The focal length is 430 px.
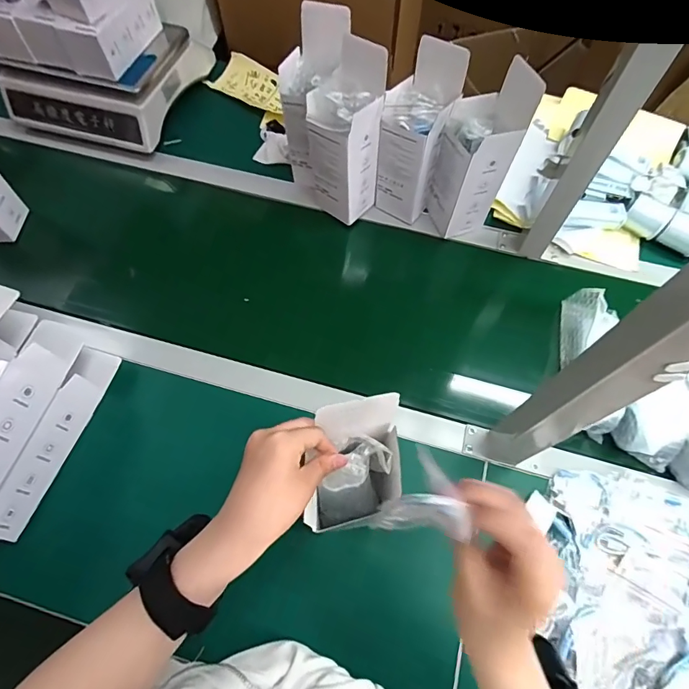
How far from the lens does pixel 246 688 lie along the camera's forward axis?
35.4 centimetres

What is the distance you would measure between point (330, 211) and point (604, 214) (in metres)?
0.442

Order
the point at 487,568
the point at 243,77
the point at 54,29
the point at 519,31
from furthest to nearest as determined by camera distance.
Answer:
the point at 519,31 → the point at 243,77 → the point at 54,29 → the point at 487,568

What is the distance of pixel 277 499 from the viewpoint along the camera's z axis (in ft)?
1.017

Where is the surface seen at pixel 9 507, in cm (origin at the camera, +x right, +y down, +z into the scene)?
(-37.2, 18.1, 48.2)

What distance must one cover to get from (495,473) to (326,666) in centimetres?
30.7

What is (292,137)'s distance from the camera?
26.22 inches

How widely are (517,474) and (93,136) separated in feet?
2.826

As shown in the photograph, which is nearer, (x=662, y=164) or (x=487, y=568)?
(x=487, y=568)

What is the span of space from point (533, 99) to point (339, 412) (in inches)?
17.88

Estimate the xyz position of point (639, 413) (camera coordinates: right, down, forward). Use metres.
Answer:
(0.360, 0.084, 0.529)

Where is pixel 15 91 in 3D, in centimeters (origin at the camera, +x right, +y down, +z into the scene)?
(-56.3, -43.4, 74.3)

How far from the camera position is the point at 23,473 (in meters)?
0.490

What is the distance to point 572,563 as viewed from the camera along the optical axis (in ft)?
1.586

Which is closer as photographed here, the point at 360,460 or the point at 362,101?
the point at 360,460

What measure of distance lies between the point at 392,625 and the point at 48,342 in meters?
0.526

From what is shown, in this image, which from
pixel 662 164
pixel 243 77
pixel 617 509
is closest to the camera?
pixel 617 509

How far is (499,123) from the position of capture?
569mm

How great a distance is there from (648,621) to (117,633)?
1.651ft

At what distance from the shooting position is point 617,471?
53.8 cm

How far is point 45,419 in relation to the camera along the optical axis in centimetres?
50.7

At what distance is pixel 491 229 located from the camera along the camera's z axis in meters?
0.711

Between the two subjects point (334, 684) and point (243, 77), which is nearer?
point (334, 684)
